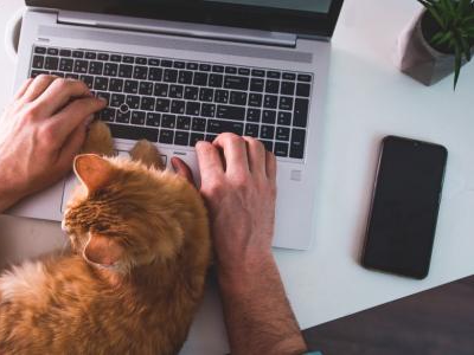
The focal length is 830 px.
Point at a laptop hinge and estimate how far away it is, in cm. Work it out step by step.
Pixel: (177, 27)
Edge pixels: (58, 15), (295, 42)
Apparent span = sqrt((295 - 58)^2 + (42 - 15)^2) = 239 px
Real span: about 28.9 cm
Depth = focal length * real span / apparent span = 830 * 28.9 / 239 = 100.4 cm
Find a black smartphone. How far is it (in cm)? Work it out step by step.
Pixel: (404, 207)
Edge pixels: (394, 272), (415, 141)
Apparent span = sqrt((415 - 394)^2 + (272 - 141)^2) = 133 px
Real span: about 15.8 cm
Depth = focal length * real span / apparent span = 830 * 15.8 / 133 = 98.6 cm
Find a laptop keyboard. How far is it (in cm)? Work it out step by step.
Pixel: (189, 98)
Edge pixels: (32, 70), (305, 117)
Apparent span = sqrt((305 - 32)^2 + (117 - 70)^2) = 277 px
Real span: about 33.4 cm
Depth = focal length * real span / apparent span = 830 * 33.4 / 277 = 100.1 cm
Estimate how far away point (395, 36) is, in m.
1.048
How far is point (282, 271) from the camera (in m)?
0.991
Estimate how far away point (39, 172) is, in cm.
98.6
